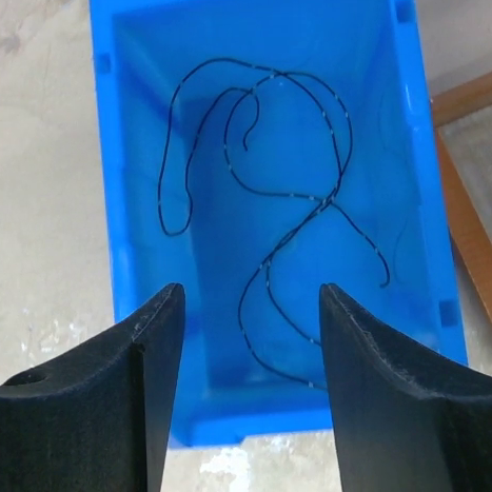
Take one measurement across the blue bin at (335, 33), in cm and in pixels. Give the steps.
Actual size ≈ 15.0 cm
Edge pixels: (107, 225), (439, 179)
Size in the image = √((439 - 107)² + (225 - 179)²) = 335 px
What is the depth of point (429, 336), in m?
0.206
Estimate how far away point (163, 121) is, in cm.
28.3
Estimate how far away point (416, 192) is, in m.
0.204
